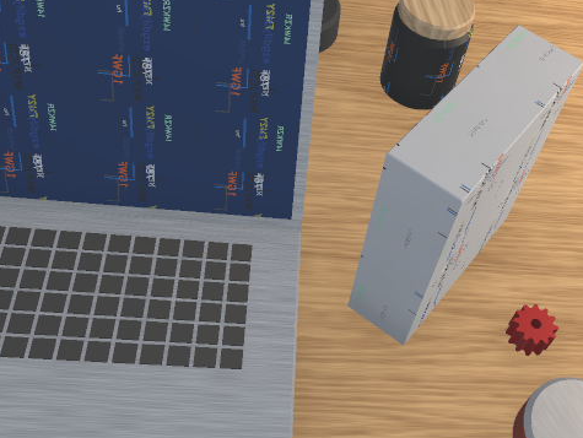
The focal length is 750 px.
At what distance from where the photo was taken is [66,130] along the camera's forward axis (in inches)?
23.23

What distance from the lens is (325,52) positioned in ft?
2.564

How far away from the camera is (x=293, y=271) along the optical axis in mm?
605

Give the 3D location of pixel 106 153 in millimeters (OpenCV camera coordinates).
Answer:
(-141, -49, 599)

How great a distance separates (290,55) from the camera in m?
0.557

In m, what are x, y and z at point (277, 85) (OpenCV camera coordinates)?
(-0.009, -0.099, 0.568)

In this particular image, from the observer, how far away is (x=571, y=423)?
514 millimetres

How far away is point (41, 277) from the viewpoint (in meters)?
0.586

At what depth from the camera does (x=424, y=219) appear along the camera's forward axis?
46.9 cm

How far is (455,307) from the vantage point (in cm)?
60.8

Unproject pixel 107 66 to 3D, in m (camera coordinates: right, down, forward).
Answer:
(-0.131, -0.108, 0.565)

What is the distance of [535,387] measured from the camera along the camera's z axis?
56.9 cm

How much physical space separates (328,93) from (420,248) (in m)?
0.296
